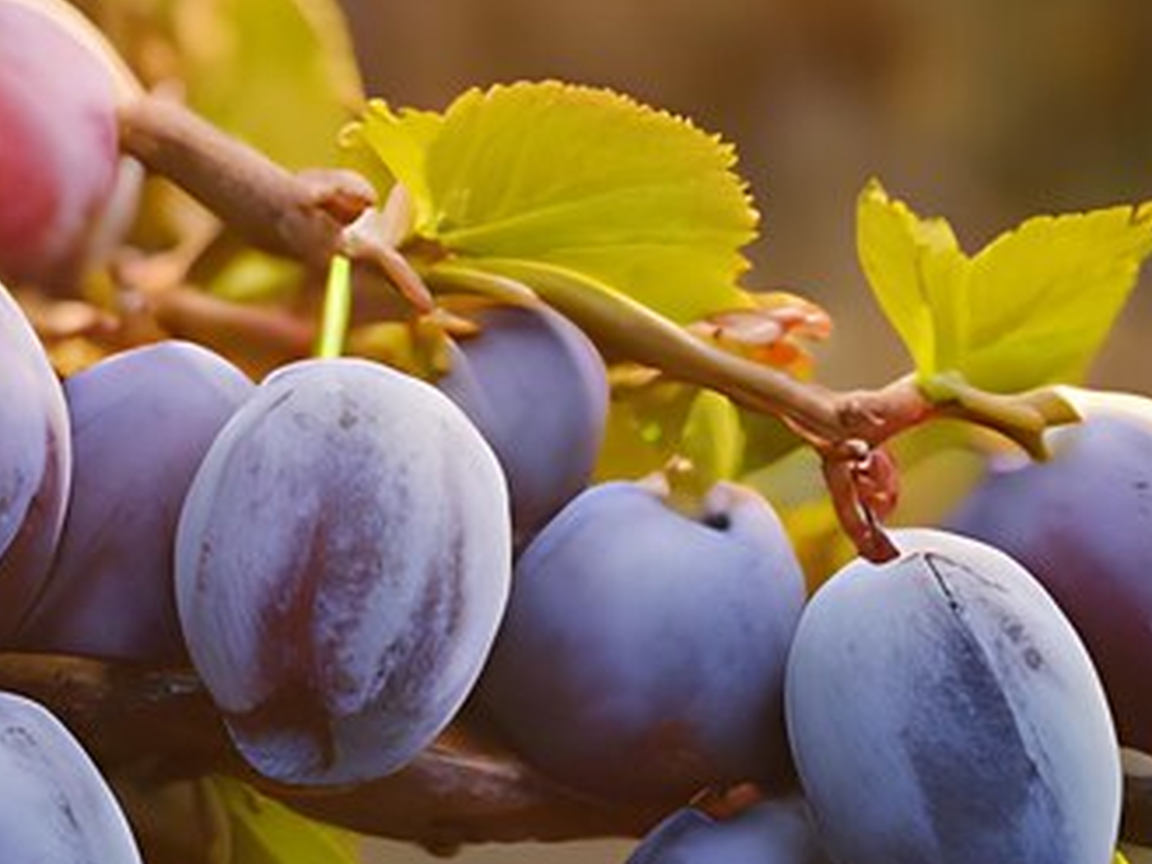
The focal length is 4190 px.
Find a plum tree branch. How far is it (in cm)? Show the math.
Location: (565, 292)
Edges: (124, 145), (1034, 452)
Apparent size = sqrt((1034 - 124)^2 + (452 - 145)^2) = 960 px
Real size ≈ 11.4 cm
Depth = focal length * real size / apparent size = 4190 * 11.4 / 960 = 49.8 cm
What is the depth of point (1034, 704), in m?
0.456
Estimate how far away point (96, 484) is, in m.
0.474
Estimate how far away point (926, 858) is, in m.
0.455
